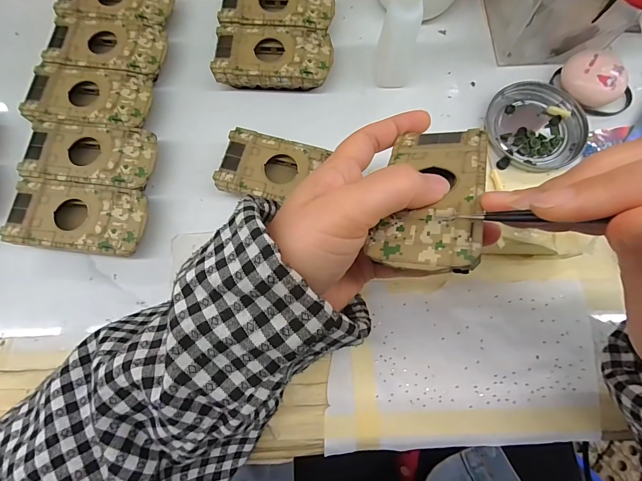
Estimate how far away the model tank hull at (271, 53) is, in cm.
28.7
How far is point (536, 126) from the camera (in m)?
0.273
